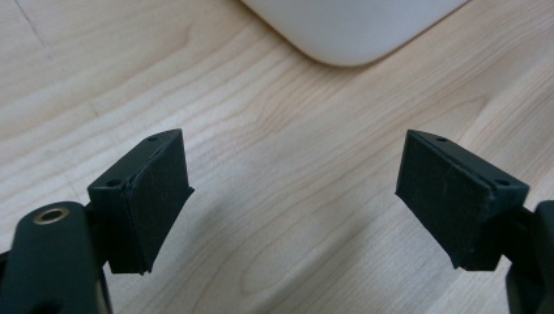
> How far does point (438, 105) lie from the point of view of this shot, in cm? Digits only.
14.8
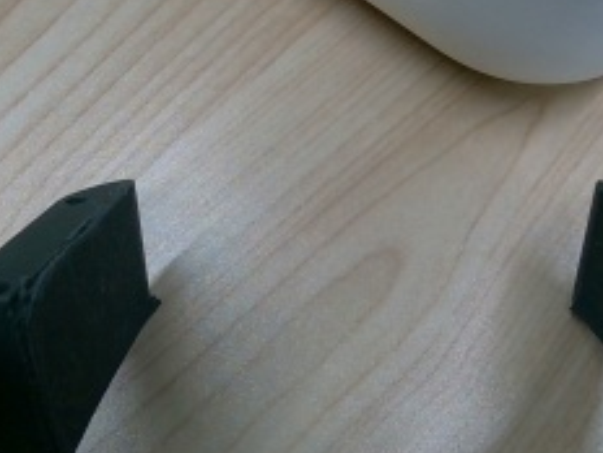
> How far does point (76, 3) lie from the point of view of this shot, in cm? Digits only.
13.5
